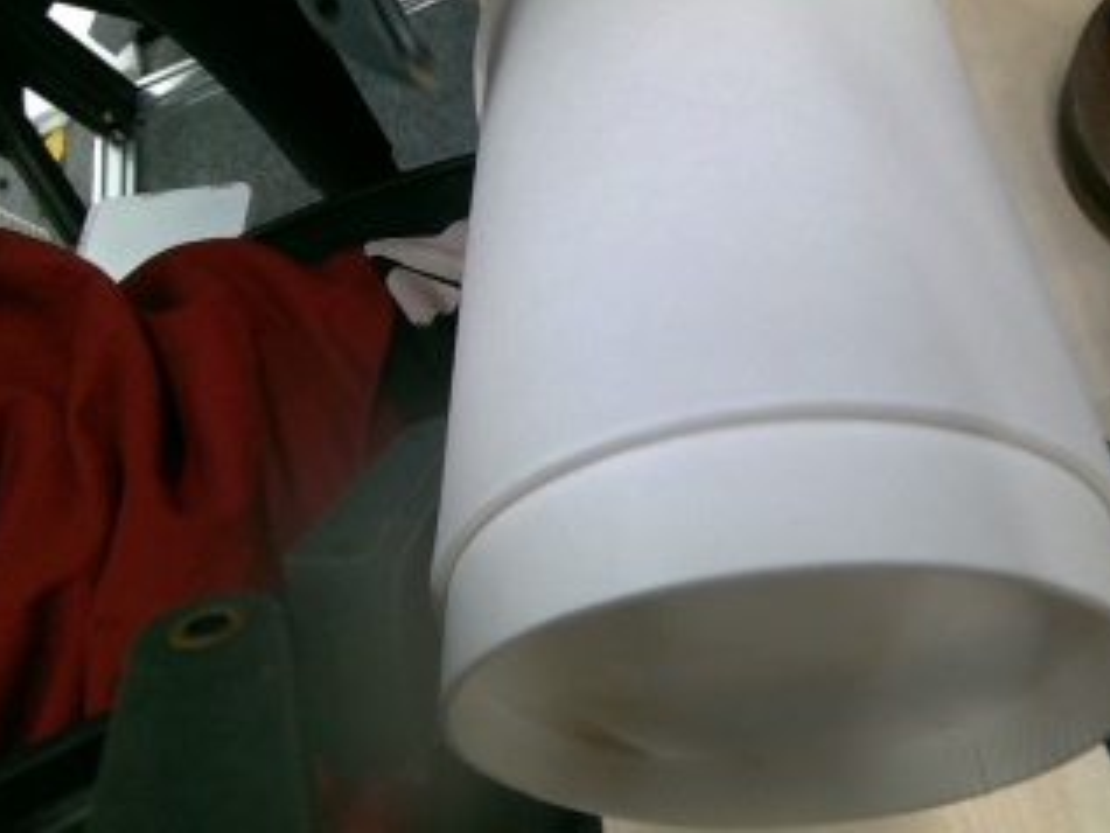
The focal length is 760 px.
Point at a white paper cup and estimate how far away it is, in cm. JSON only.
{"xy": [772, 344], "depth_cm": 5.6}
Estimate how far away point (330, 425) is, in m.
0.276
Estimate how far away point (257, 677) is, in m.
0.057
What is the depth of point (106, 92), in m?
1.232
